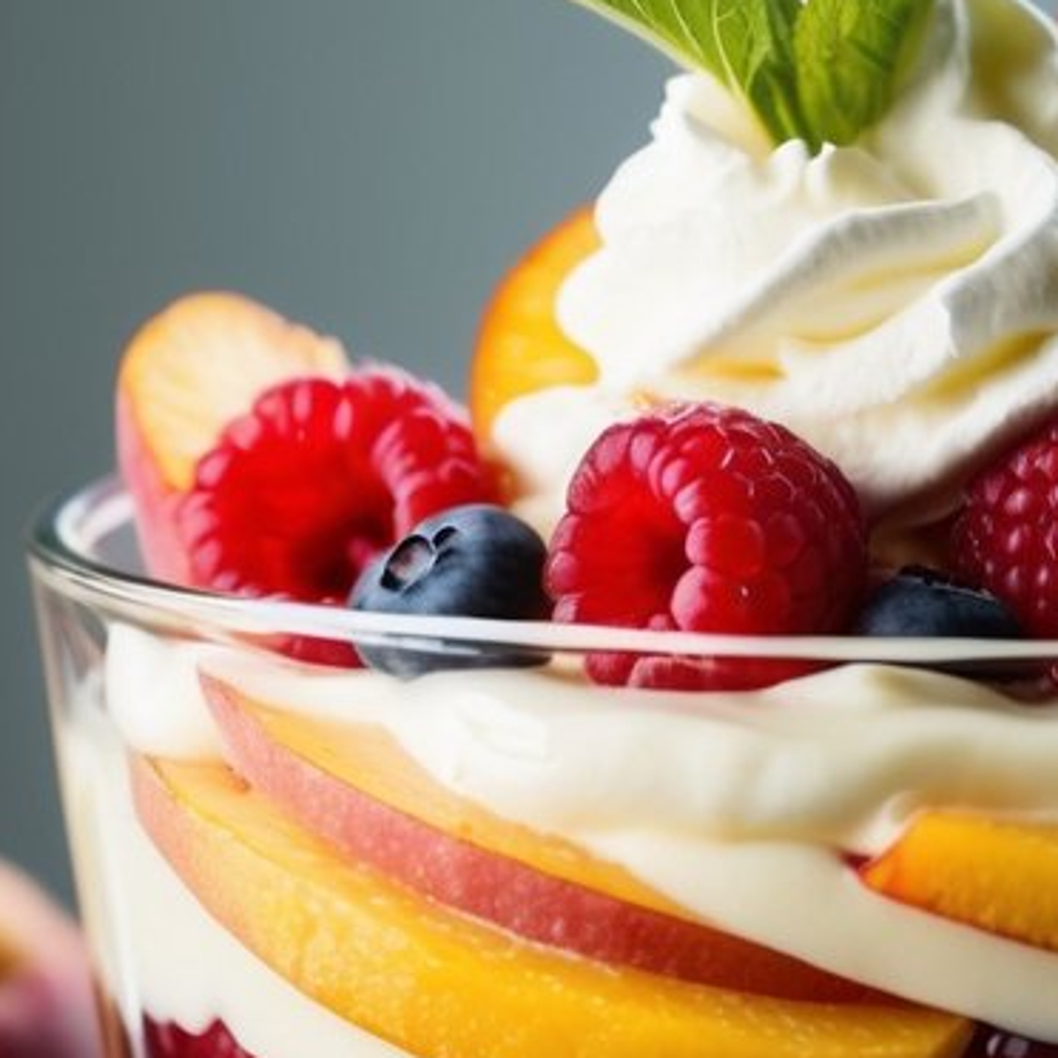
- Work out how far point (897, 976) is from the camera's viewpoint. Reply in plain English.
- From where the picture was taken, point (897, 976) is about 485 millimeters away.
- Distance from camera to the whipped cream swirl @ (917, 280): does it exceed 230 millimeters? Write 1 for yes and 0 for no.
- 1
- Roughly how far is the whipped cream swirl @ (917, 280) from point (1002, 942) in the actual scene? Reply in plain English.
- Straight-line distance, the whipped cream swirl @ (917, 280) to point (1002, 942): 74 millimeters.
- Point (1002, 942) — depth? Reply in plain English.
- The z-distance from the camera to point (1002, 942) is 484 millimeters.
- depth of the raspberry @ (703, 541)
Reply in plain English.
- The raspberry @ (703, 541) has a depth from the camera of 497 millimeters.
